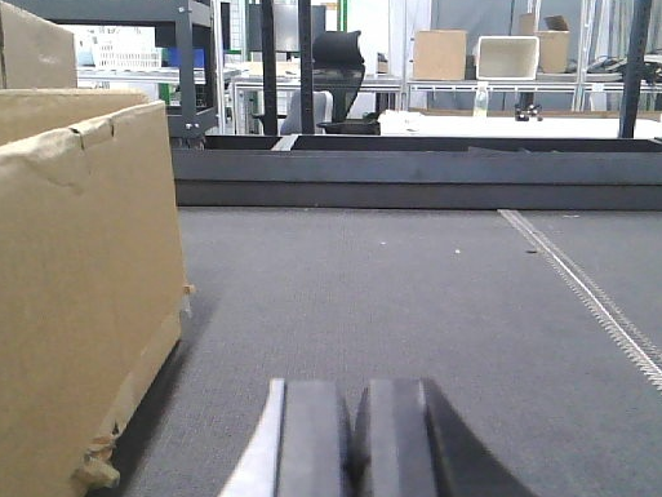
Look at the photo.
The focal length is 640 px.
closer: the dark raised edge strip near (465, 174) or the spot at pixel (281, 451)	spot at pixel (281, 451)
the spot at pixel (305, 213) distance to camera (inches)	35.5
line length the spot at pixel (305, 213) to the dark raised edge strip near (465, 174) (inches)	9.6
point-to-point distance the spot at pixel (97, 162)–the spot at pixel (320, 163) (inches)	23.6
distance between the spot at pixel (281, 451) and the spot at pixel (71, 52) (inches)	45.6
